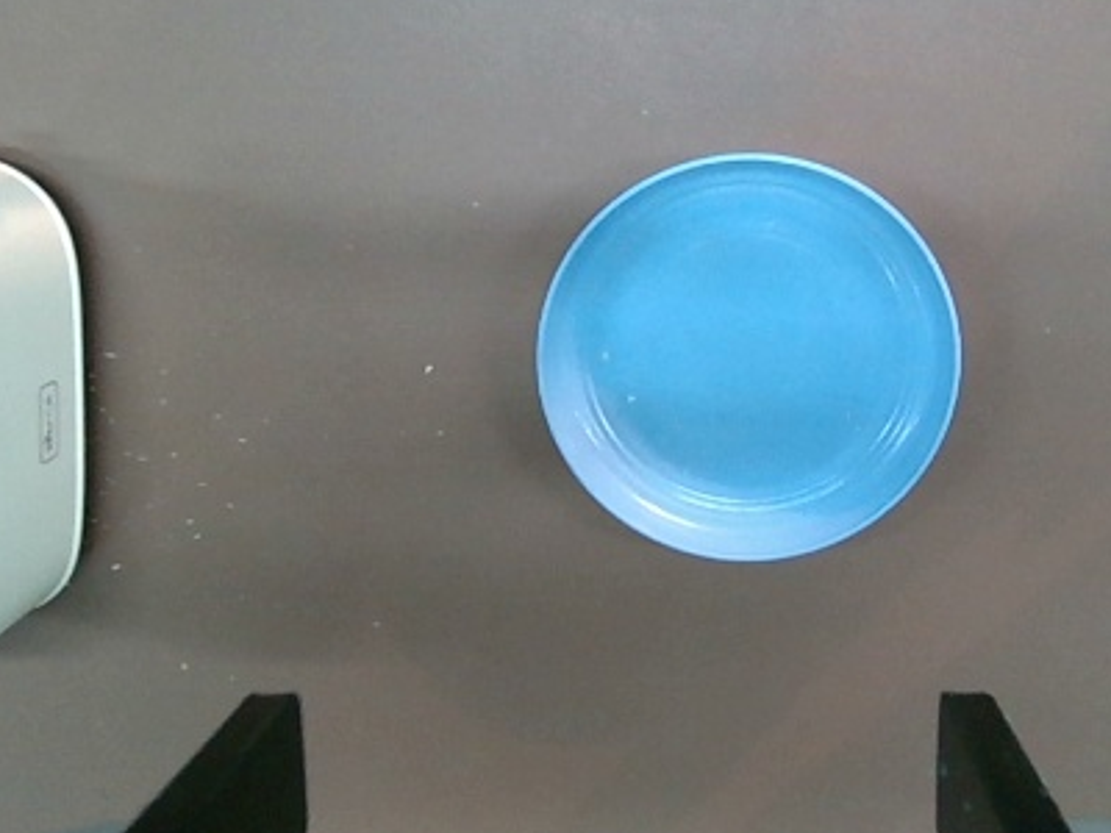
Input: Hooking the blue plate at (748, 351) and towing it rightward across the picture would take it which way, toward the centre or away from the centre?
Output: away from the centre
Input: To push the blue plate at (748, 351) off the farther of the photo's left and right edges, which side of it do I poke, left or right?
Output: right
